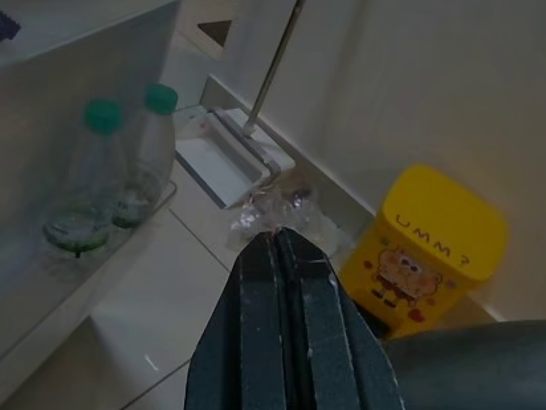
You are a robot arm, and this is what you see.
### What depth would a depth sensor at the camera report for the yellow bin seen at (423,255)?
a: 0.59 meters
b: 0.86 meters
b

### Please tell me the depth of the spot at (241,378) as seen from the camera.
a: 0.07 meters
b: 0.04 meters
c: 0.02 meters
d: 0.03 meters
a

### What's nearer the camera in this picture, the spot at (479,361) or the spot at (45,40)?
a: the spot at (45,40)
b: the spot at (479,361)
a

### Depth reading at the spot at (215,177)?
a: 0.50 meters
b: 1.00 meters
b

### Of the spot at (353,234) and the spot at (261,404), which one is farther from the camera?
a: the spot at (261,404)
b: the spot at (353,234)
b

